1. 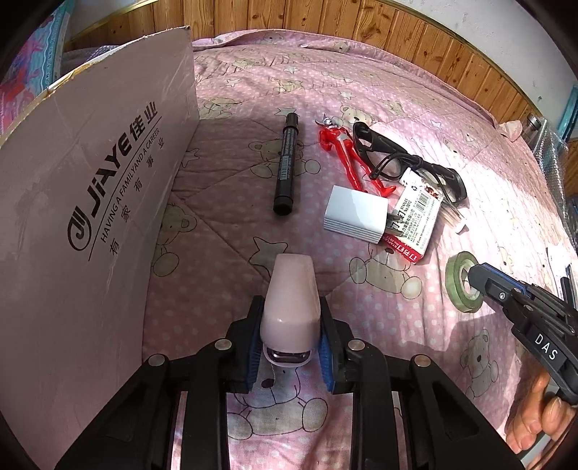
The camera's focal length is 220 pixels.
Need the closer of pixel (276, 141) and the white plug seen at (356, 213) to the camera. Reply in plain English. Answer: The white plug seen at (356, 213) is closer.
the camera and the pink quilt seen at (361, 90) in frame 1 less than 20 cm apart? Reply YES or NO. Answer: NO
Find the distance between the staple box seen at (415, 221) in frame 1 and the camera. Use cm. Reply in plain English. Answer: That's 15.4 cm.
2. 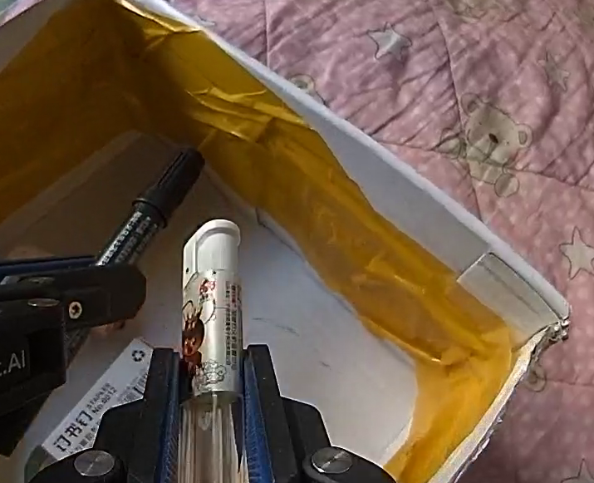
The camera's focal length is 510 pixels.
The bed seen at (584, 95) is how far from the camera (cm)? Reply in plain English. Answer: I'd say 30.9 cm.
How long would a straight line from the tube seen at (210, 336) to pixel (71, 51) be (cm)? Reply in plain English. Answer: ~16.0 cm
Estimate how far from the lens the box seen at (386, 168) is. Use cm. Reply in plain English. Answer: 15.0 cm from the camera.
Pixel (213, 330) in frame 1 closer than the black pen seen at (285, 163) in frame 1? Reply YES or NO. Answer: YES
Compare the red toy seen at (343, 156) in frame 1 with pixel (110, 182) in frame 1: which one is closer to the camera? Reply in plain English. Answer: Pixel (110, 182) in frame 1 is nearer the lens.
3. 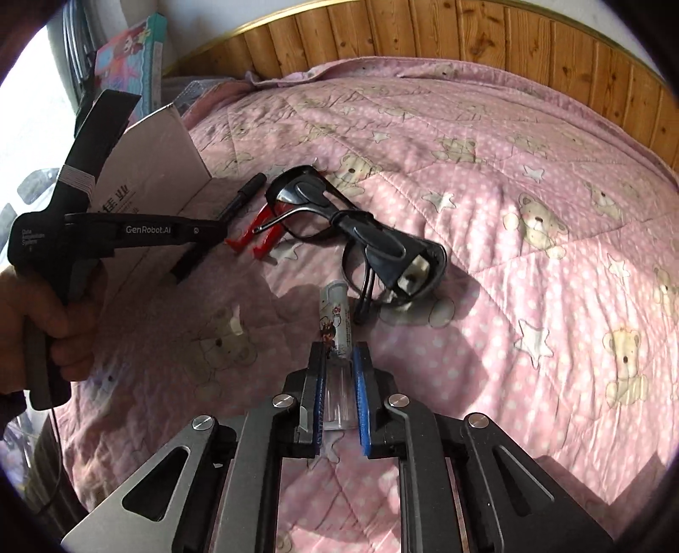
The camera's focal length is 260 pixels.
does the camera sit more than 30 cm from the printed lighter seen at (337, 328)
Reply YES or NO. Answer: NO
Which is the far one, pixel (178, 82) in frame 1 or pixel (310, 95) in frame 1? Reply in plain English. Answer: Pixel (310, 95) in frame 1.
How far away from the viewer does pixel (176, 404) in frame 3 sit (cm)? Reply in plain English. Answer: 13.2 cm or so.
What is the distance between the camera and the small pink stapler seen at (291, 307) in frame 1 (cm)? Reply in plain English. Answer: Close to 9.1 cm.
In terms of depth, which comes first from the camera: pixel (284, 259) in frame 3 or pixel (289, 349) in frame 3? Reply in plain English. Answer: Pixel (289, 349) in frame 3 is closer to the camera.
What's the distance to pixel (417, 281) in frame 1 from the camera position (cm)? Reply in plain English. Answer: I'd estimate 14.5 cm.
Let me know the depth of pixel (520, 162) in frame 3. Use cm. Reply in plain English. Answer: It's roughly 20.2 cm from the lens.
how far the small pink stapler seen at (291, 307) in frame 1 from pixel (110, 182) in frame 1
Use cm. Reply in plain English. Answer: Straight line: 10.5 cm.
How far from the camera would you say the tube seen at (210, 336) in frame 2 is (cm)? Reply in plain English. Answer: Maybe 11.7 cm.
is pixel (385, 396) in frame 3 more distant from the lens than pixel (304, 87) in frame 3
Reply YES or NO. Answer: NO
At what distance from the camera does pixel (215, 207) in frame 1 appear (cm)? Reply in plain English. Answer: Somewhere near 15.8 cm.
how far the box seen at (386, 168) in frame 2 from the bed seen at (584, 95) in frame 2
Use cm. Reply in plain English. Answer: 25.2 cm
